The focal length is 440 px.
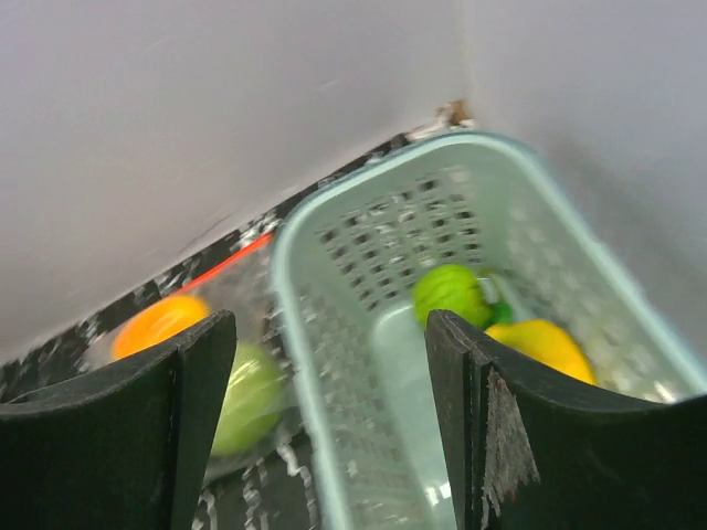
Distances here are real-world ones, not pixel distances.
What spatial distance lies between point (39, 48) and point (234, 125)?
0.19 metres

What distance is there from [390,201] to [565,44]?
0.17 metres

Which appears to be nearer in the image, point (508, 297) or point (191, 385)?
point (191, 385)

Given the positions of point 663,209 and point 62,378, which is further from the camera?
point 62,378

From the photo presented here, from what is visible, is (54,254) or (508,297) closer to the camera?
(508,297)

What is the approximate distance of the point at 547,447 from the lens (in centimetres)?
6.4

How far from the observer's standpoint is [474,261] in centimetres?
41.7

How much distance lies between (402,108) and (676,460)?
56.5 cm

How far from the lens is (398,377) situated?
41.4 cm

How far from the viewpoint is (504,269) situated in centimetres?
41.0

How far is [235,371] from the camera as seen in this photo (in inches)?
15.34

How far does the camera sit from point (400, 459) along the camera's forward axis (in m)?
0.36

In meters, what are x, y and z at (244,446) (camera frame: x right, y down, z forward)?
(-0.098, 0.159, 0.388)

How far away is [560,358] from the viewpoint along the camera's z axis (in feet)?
1.06

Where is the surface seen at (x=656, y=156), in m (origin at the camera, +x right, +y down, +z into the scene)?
(0.199, -0.074, 0.283)

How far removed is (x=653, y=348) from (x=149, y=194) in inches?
20.27

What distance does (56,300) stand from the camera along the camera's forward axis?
0.58 meters
